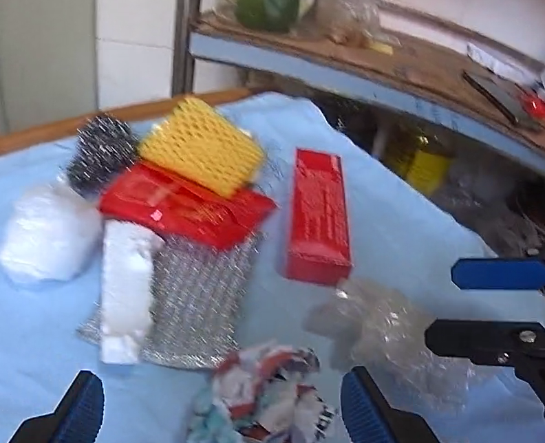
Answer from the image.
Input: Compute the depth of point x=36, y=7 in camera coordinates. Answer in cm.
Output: 78.7cm
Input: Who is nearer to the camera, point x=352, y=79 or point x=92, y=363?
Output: point x=92, y=363
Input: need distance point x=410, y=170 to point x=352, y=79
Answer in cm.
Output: 34.6cm
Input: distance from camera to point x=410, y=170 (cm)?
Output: 86.0cm
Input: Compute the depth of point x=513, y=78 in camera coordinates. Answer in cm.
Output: 78.1cm
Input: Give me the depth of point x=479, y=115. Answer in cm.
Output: 54.4cm
